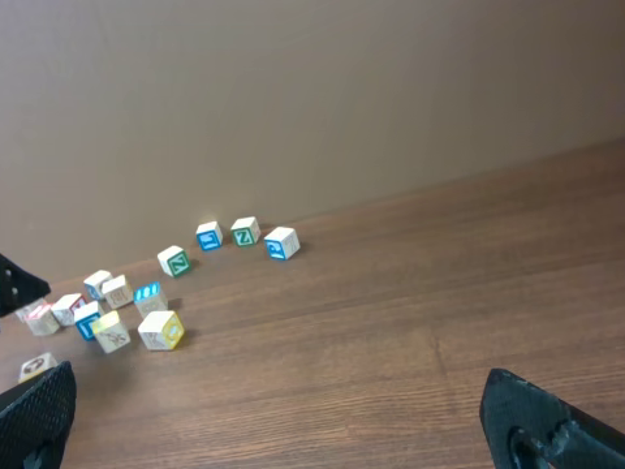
1. How far forward must the end effector still travel before its fingertips draw level with the white cube at (110,331)? Measure in centimetres. A rough figure will do. Don't use digits.
Thirty centimetres.
2. How far left or right should I steer the arm to line up with the white cube at (110,331)? Measure in centimetres. A rough figure will do. Don't use digits.
Left: nineteen centimetres.
